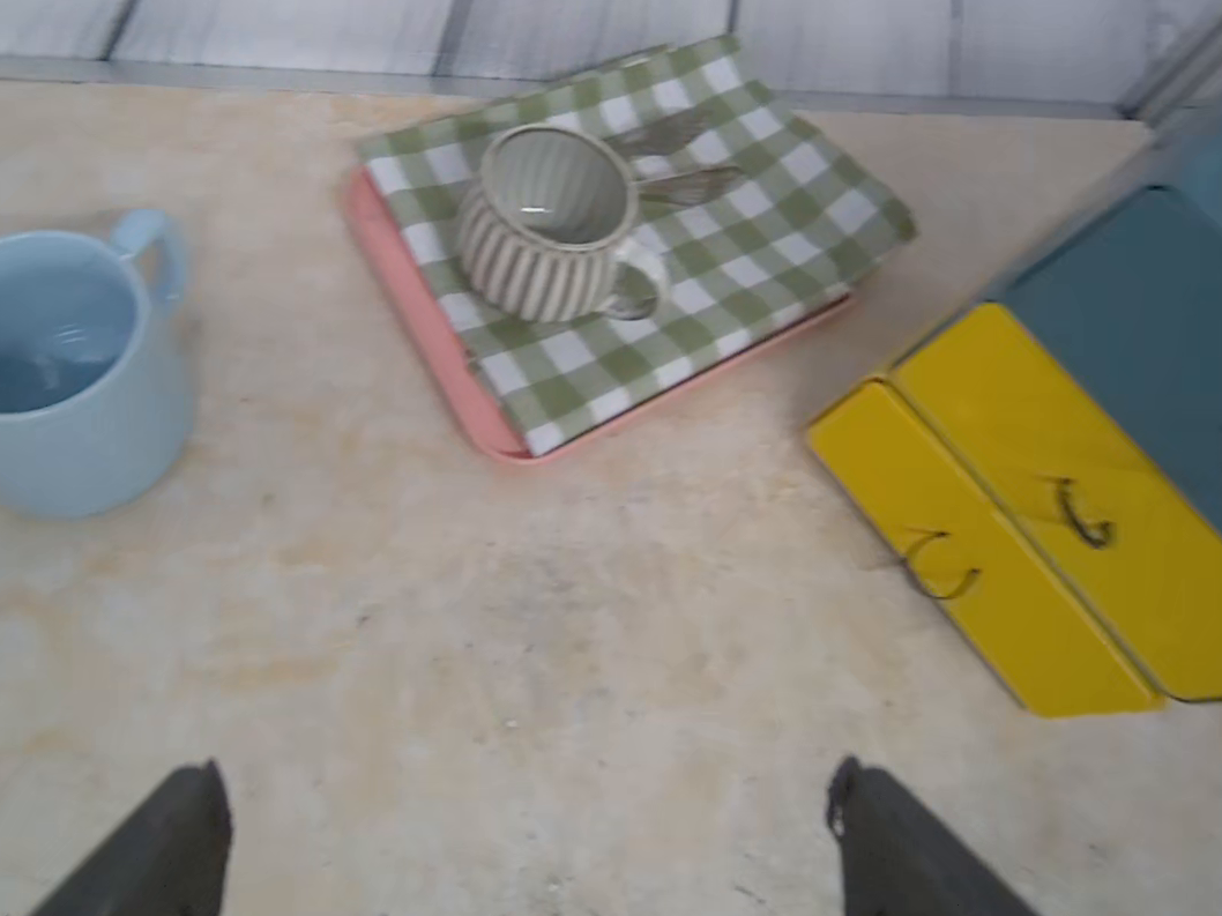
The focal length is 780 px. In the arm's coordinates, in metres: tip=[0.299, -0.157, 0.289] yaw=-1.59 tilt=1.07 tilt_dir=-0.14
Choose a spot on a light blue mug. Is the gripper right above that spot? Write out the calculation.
Light blue mug: pixel (52, 336)
Going straight down, the gripper lands at: (365, 861)
Error right in the image ≈ -0.175 m
Error up in the image ≈ 0.208 m
Image right, in the arm's axes = (cos(yaw), sin(yaw)) = (cos(-1.59), sin(-1.59)) = (-0.019, -1.000)
Image up, in the arm's axes = (-sin(yaw), cos(yaw)) = (1.000, -0.019)
Move = error right * image right + error up * image up = -0.175 * (-0.019, -1.000) + 0.208 * (1.000, -0.019) = (0.211, 0.171) m
New position = tip + move = (0.299, -0.157) + (0.211, 0.171) = (0.510, 0.014) m
Distance to move = sqrt(0.211^2 + 0.171^2) = 0.272 m
Lined up (within 0.02 m)? 0.272 >= 0.02, so no
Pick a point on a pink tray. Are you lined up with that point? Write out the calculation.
Pink tray: pixel (475, 409)
Going straight down, the gripper lands at: (365, 861)
Error right in the image ≈ 0.040 m
Error up in the image ≈ 0.192 m
Image right, in the arm's axes = (cos(yaw), sin(yaw)) = (cos(-1.59), sin(-1.59)) = (-0.019, -1.000)
Image up, in the arm's axes = (-sin(yaw), cos(yaw)) = (1.000, -0.019)
Move = error right * image right + error up * image up = 0.040 * (-0.019, -1.000) + 0.192 * (1.000, -0.019) = (0.191, -0.044) m
New position = tip + move = (0.299, -0.157) + (0.191, -0.044) = (0.490, -0.201) m
Distance to move = sqrt(0.191^2 + (-0.044)^2) = 0.196 m
Lined up (within 0.02 m)? 0.196 >= 0.02, so no
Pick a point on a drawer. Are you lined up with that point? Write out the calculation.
Drawer: pixel (1052, 654)
Going straight down, the gripper lands at: (365, 861)
Error right in the image ≈ 0.329 m
Error up in the image ≈ 0.080 m
Image right, in the arm's axes = (cos(yaw), sin(yaw)) = (cos(-1.59), sin(-1.59)) = (-0.019, -1.000)
Image up, in the arm's axes = (-sin(yaw), cos(yaw)) = (1.000, -0.019)
Move = error right * image right + error up * image up = 0.329 * (-0.019, -1.000) + 0.080 * (1.000, -0.019) = (0.074, -0.331) m
New position = tip + move = (0.299, -0.157) + (0.074, -0.331) = (0.373, -0.488) m
Distance to move = sqrt(0.074^2 + (-0.331)^2) = 0.339 m
Lined up (within 0.02 m)? 0.339 >= 0.02, so no
